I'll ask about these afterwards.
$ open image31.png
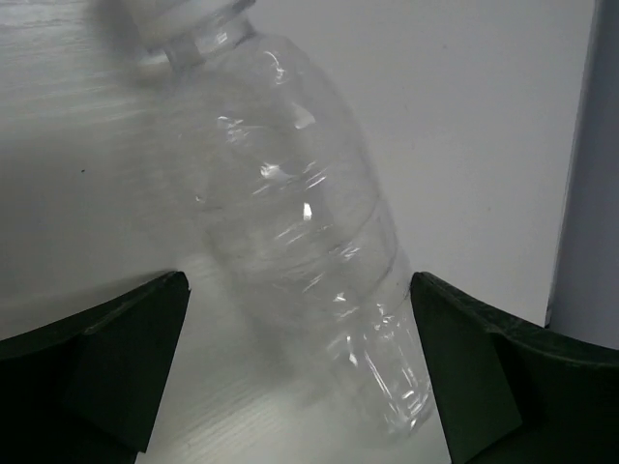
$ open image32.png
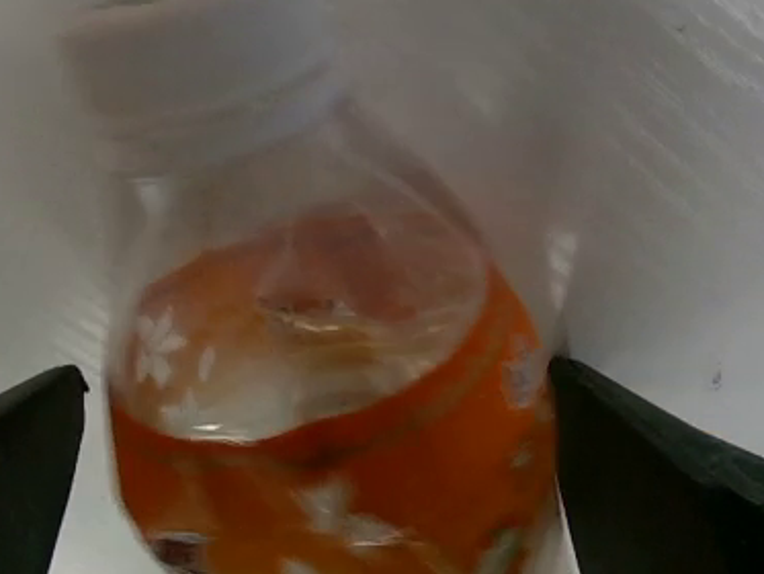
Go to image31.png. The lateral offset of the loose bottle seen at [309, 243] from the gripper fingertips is five millimetres right.
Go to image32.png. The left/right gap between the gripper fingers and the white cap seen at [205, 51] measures fifteen millimetres left.
